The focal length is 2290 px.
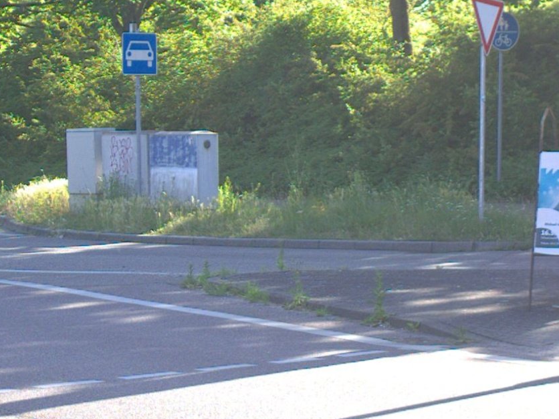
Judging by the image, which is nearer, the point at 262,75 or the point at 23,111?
the point at 262,75

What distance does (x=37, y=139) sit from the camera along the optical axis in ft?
165

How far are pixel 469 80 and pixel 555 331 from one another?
20.8m

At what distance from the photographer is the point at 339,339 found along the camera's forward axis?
1648 centimetres

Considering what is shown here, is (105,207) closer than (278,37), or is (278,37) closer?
(105,207)

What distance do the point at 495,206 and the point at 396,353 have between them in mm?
13934

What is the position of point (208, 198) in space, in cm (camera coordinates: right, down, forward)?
(-99, -16, 3218)

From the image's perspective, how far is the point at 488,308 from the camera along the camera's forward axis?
59.4 ft

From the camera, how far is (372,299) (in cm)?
1918

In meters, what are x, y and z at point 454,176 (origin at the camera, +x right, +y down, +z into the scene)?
(2.74, -0.52, 36.23)

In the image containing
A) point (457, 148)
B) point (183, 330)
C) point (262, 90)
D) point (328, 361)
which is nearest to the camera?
point (328, 361)

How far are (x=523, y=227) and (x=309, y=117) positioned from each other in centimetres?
1329

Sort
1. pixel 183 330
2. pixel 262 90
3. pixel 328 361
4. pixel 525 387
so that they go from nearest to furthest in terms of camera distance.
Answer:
pixel 525 387
pixel 328 361
pixel 183 330
pixel 262 90

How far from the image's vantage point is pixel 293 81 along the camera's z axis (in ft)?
136

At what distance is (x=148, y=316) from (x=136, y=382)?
4.71m

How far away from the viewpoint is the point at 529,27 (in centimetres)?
3524

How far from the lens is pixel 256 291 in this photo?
2091cm

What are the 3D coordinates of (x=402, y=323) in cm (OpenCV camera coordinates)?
(96, 88, 1793)

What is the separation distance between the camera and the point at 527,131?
36.4m

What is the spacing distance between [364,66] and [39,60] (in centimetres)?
1536

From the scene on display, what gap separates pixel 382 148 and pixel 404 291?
19610 mm

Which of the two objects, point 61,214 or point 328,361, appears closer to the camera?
point 328,361

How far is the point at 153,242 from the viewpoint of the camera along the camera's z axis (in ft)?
92.9
